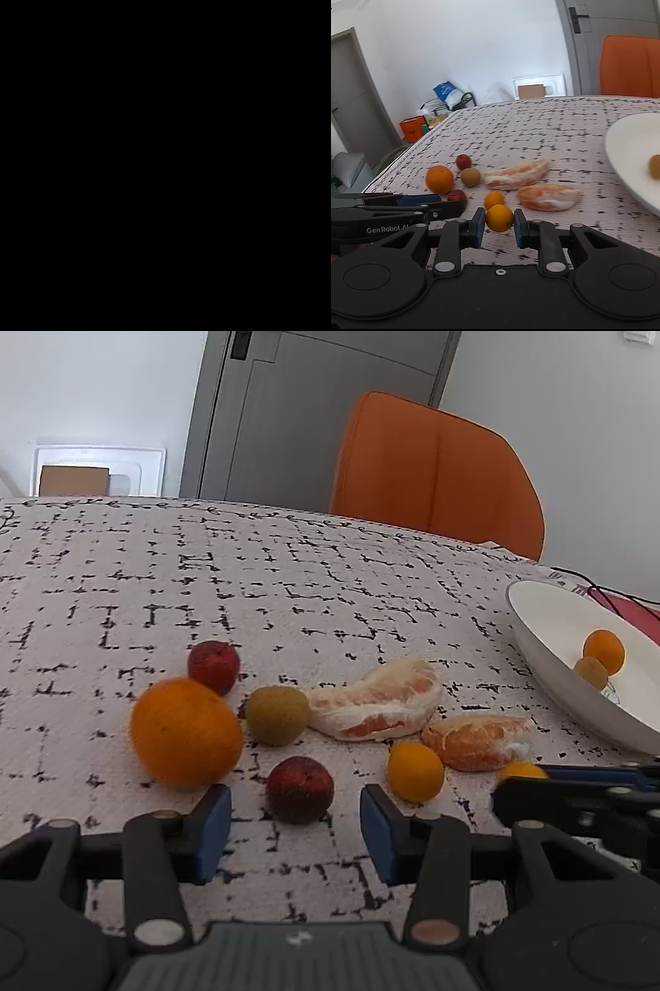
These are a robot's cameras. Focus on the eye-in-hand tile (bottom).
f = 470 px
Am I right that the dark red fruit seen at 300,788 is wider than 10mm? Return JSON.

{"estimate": true}

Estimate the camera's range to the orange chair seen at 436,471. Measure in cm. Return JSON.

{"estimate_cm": 77.1}

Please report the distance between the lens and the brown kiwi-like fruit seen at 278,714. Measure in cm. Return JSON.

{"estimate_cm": 19.3}

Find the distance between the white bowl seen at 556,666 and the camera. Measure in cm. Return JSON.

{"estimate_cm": 25.5}

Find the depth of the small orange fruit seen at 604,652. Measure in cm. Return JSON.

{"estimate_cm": 31.4}

